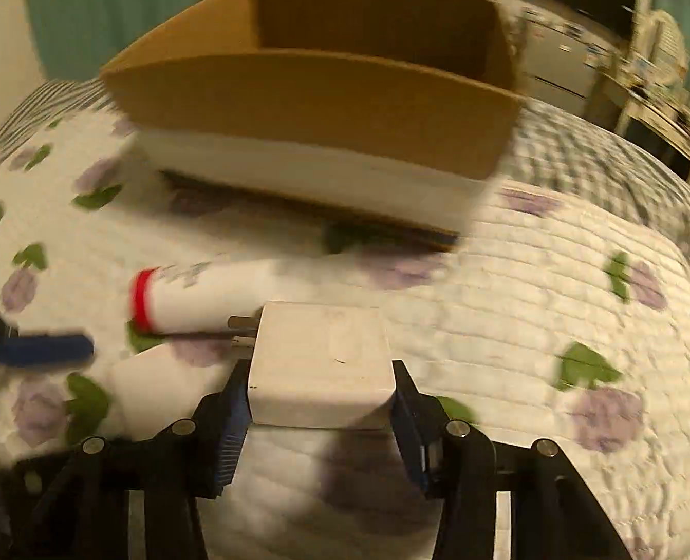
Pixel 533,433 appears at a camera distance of 11.0 cm.
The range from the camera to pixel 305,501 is 9.9 cm.
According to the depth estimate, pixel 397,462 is 10.8 cm from the camera.
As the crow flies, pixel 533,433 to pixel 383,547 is 7.9 cm.
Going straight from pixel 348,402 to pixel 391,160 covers 9.9 cm.
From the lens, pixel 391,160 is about 12.9 cm away.
